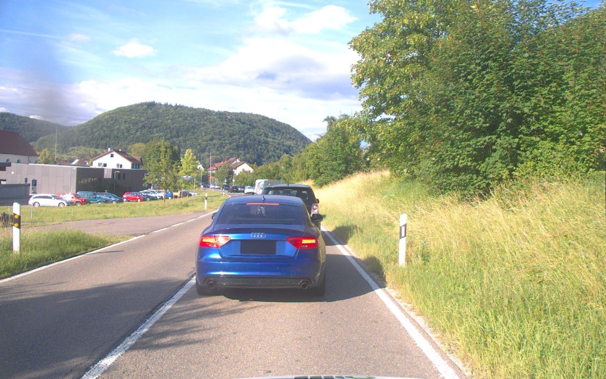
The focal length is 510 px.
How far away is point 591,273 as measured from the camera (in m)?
6.28

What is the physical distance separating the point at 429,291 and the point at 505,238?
2314mm

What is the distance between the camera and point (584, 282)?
618cm

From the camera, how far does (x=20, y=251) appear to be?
9.72m

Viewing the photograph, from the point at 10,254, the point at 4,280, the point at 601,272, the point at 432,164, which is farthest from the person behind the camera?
the point at 432,164

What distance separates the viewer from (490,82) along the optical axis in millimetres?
16579

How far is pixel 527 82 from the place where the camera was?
16.5 meters

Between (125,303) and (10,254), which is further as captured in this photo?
(10,254)

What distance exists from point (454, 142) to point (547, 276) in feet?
41.7

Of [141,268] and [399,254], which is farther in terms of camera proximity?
[399,254]

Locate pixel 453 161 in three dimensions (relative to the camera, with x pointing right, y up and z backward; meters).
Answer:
(4.96, 0.82, -17.43)

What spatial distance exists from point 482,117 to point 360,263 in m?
8.65

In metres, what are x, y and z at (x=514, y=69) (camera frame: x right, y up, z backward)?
(6.39, 3.44, -15.80)

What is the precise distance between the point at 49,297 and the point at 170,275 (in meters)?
2.14

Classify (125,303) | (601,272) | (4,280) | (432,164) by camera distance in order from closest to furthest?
(601,272), (125,303), (4,280), (432,164)

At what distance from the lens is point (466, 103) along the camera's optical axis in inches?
670

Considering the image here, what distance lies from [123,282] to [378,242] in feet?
23.1

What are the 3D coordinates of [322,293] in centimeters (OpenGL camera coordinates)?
(19, -131, -655)

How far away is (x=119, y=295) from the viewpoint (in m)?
7.09

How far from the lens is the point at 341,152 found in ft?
183

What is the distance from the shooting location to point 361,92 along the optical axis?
25872 mm

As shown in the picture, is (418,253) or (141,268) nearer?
(141,268)

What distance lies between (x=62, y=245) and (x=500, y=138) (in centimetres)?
1339
